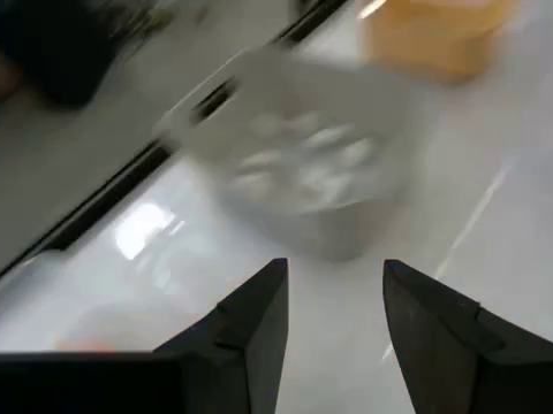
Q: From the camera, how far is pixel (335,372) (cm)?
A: 24
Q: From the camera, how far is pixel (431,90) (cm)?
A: 39
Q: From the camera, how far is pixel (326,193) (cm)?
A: 33
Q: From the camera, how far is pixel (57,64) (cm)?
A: 204
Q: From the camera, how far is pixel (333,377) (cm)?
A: 24
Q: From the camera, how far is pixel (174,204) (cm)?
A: 37
